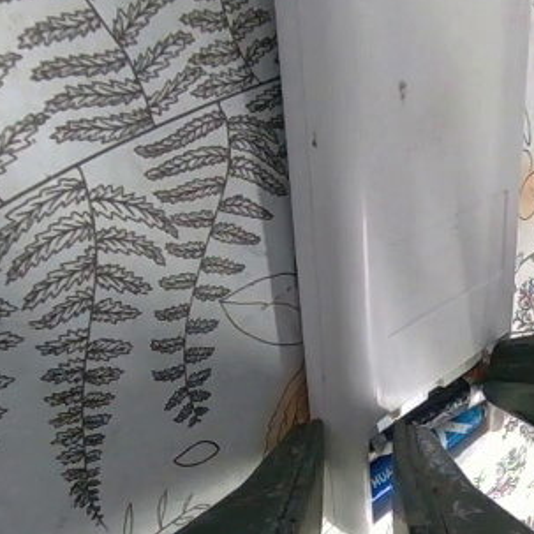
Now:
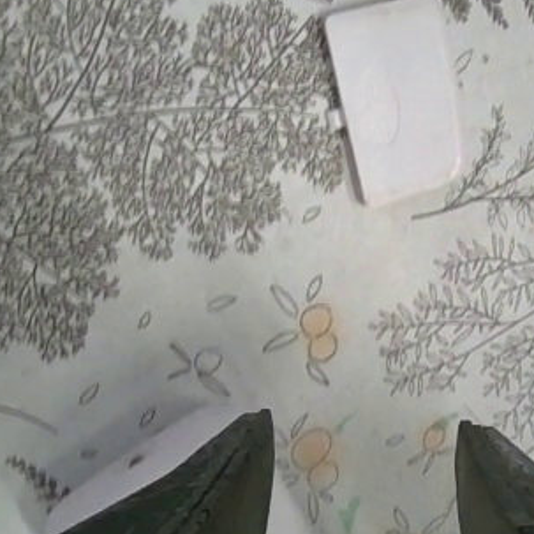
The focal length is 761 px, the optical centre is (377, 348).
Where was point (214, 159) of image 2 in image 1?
out of view
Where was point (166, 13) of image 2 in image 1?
out of view
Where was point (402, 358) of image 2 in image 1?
out of view
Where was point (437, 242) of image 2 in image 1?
out of view
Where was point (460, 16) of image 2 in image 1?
out of view
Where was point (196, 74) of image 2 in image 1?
out of view
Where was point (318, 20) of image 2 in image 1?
out of view
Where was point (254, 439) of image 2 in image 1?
on the gripper
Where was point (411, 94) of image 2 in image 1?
out of view
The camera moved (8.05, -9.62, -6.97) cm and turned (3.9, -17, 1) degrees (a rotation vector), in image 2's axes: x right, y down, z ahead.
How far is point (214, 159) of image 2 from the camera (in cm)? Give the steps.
Same point in image 1: out of view, so can't triangulate
Depth by eye ≈ 18.0 cm
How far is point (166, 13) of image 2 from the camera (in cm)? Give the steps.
Same point in image 1: out of view, so can't triangulate
Depth by eye ≈ 16.7 cm
